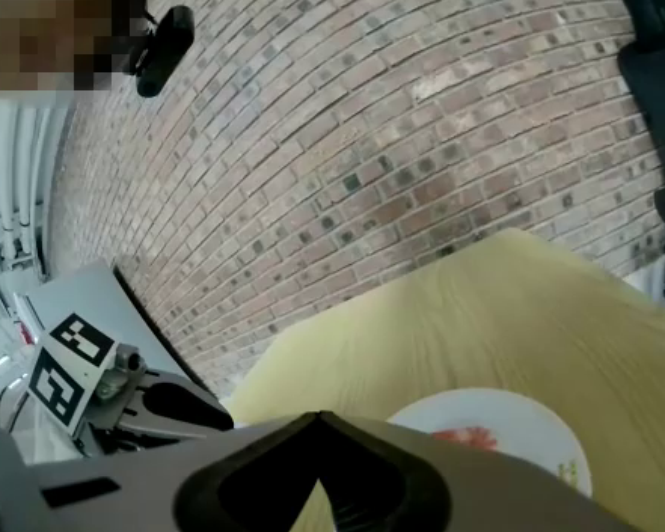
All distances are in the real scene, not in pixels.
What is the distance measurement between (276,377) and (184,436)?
0.792 ft

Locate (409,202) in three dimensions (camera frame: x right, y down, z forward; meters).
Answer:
(0.210, -0.176, 0.610)

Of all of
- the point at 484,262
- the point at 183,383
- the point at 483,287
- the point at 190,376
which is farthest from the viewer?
the point at 190,376

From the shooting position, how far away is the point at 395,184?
1.985 feet

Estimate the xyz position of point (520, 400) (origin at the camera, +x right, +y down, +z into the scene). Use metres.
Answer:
(0.130, 0.085, 0.113)

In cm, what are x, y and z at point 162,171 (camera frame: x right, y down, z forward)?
(-68.0, -41.0, 76.9)

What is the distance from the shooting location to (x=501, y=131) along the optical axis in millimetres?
484

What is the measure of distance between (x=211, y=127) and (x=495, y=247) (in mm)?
870

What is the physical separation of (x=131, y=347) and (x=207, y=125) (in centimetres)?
78.5

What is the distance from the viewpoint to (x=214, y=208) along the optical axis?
30.29 inches

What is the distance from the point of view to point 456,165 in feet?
1.79

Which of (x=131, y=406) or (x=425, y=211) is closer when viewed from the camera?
(x=131, y=406)

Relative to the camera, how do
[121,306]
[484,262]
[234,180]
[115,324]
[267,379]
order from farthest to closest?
1. [121,306]
2. [115,324]
3. [234,180]
4. [267,379]
5. [484,262]

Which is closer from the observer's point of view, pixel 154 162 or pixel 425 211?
pixel 425 211

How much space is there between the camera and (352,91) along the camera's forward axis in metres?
0.55

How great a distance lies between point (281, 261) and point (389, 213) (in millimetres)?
388

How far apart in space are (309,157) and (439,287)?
0.51 metres

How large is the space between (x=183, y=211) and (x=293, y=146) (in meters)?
0.53

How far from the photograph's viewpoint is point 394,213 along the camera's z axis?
0.63m

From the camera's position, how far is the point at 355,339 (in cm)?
35.1

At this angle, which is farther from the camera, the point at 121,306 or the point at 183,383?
the point at 121,306

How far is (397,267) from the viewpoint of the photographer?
678mm

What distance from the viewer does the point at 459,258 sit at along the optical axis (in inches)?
16.13
